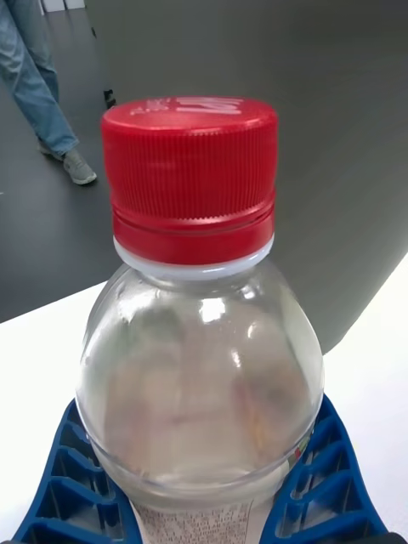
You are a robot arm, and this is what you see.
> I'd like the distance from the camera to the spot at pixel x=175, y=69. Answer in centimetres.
10.2cm
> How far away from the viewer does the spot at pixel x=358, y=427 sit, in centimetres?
22.4cm
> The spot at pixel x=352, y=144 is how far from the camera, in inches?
4.3in
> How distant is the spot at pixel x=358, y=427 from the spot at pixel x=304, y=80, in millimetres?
220mm
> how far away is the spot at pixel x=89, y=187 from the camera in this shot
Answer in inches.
69.4in
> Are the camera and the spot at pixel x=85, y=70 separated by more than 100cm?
yes
